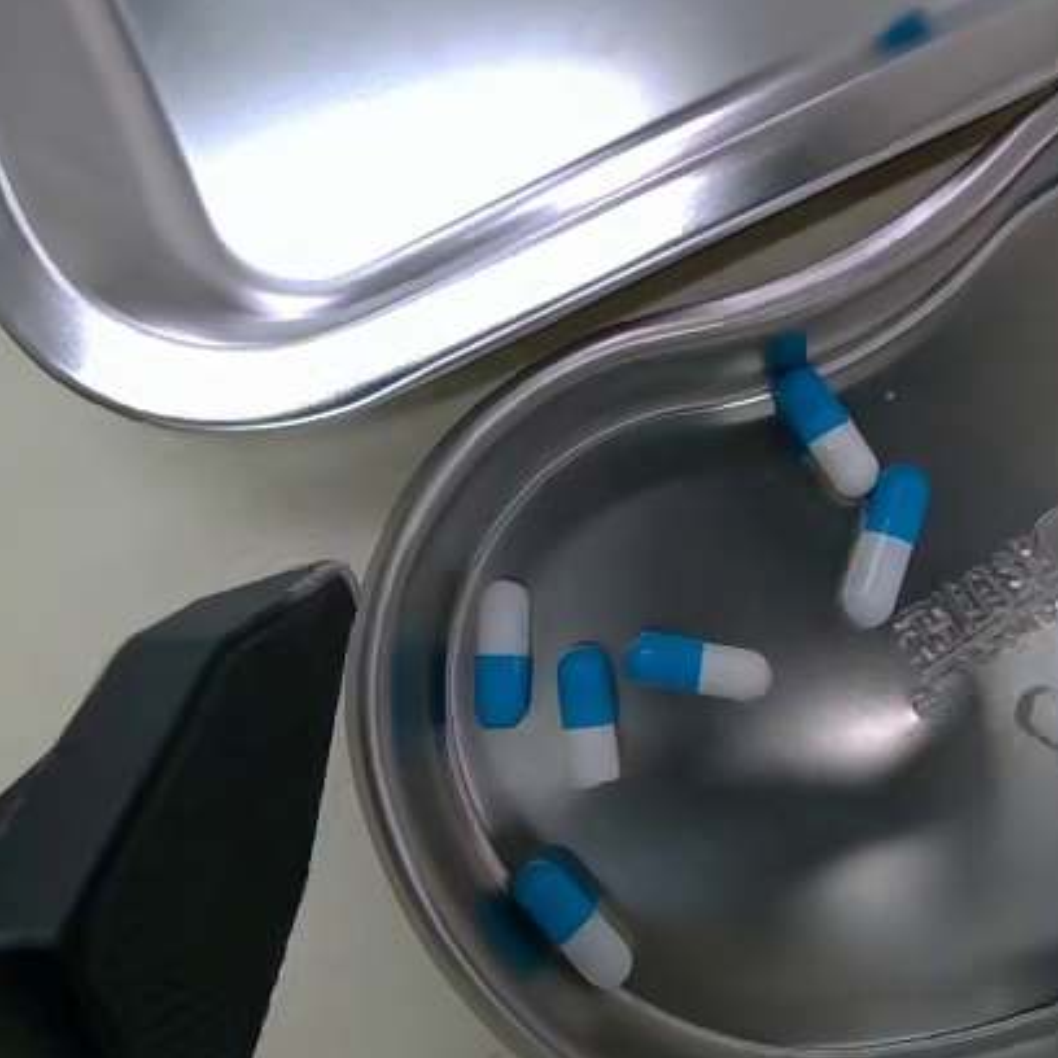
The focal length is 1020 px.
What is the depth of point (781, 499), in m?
0.148
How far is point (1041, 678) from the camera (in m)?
0.144
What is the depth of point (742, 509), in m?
0.147
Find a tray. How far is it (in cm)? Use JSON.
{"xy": [268, 164], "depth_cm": 16.4}
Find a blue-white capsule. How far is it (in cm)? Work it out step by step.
Location: (890, 527)
Endpoints: (859, 626), (910, 465)
Apparent size = √((910 - 859)² + (626 - 465)²) = 169 px
Physical size ≈ 2.4 cm
Depth = focal length × physical size / apparent size = 1020 × 2.4 / 169 = 14.5 cm
